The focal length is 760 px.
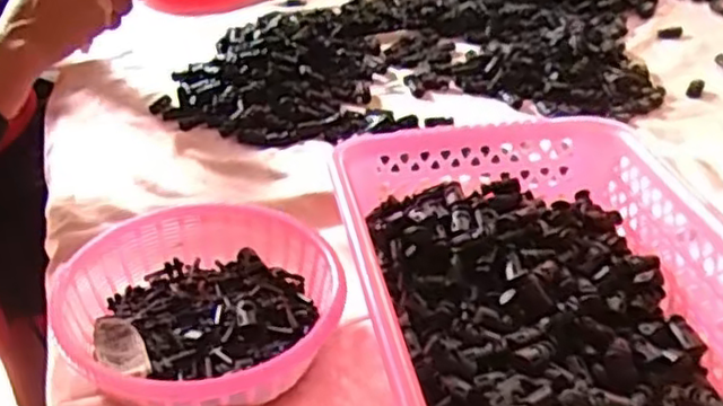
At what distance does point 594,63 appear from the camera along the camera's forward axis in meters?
0.767

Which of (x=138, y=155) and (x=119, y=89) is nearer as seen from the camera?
(x=138, y=155)

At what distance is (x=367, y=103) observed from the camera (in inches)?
30.06

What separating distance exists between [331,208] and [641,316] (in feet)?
0.727

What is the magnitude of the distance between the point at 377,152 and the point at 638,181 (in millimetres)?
176

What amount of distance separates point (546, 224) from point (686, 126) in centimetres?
28.0

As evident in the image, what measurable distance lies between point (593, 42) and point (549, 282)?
1.345ft

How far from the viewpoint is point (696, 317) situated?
0.466m

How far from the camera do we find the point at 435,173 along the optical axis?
56.0 cm

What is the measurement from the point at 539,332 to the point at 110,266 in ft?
0.896

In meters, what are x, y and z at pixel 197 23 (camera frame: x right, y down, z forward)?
(-0.212, -0.232, 0.967)

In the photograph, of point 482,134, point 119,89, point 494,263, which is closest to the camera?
point 494,263

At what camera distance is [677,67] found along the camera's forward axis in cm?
82.0

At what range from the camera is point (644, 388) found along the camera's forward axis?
438 millimetres

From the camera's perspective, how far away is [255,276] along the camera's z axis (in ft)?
1.646

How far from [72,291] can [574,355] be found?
294 mm

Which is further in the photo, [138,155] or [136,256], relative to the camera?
[138,155]

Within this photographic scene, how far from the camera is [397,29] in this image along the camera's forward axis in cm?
89.8

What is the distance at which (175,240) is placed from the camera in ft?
1.695

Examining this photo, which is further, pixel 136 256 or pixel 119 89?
pixel 119 89

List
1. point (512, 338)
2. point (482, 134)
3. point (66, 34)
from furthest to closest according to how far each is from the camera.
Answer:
1. point (66, 34)
2. point (482, 134)
3. point (512, 338)

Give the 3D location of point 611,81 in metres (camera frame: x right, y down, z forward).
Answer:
(0.236, -0.116, 0.753)

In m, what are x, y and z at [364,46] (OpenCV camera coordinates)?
(0.002, -0.175, 0.859)
